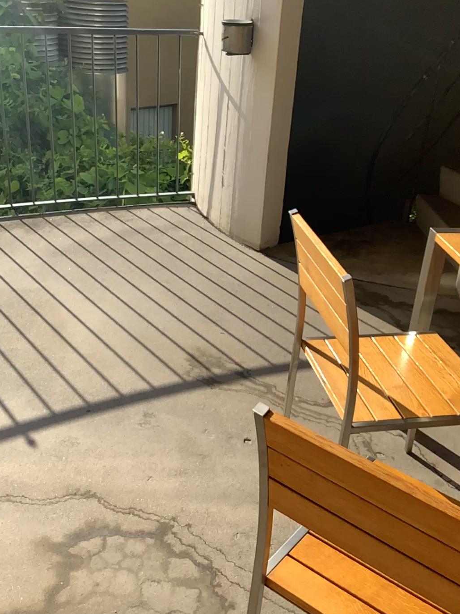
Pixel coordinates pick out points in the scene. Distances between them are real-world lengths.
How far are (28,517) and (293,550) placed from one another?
0.91 metres

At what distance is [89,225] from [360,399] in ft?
8.49

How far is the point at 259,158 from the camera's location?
3.73 m

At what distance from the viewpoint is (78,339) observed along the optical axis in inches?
116

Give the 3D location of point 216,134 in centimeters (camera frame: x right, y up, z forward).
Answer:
(-8, 99, 410)

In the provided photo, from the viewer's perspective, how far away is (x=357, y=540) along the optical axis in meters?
1.11

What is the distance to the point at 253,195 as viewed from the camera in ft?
12.6

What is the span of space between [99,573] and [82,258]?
80.8 inches

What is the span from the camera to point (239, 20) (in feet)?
11.9

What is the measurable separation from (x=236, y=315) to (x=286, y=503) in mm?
2046

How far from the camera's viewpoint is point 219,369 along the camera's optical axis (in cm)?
282

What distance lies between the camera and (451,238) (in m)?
2.17

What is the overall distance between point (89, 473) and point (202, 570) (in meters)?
0.51

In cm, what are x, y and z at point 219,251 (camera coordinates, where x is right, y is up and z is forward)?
(-5, 29, 383)

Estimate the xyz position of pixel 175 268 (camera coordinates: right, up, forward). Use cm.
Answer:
(-27, 19, 362)

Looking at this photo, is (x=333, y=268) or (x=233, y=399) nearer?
(x=333, y=268)

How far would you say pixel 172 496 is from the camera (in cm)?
214

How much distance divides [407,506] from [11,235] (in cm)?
330

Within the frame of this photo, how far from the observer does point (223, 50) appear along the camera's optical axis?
12.7 ft
